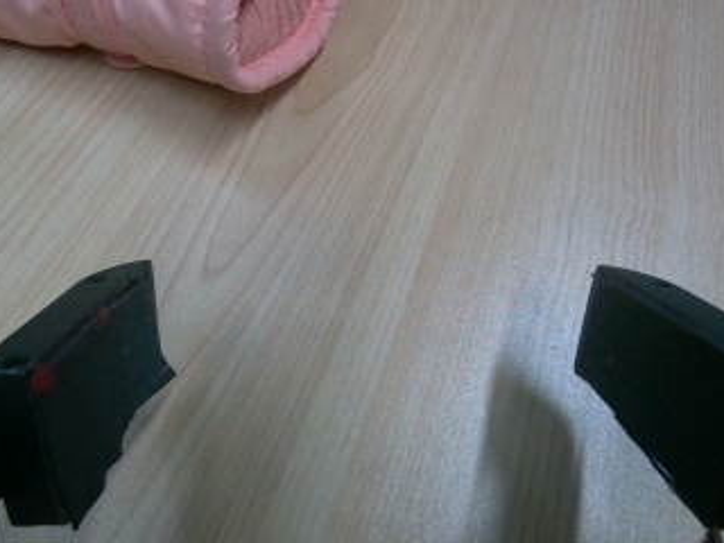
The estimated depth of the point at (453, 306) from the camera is 12 centimetres.
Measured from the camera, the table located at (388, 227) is 13 centimetres away.
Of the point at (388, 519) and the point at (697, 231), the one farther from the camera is the point at (697, 231).
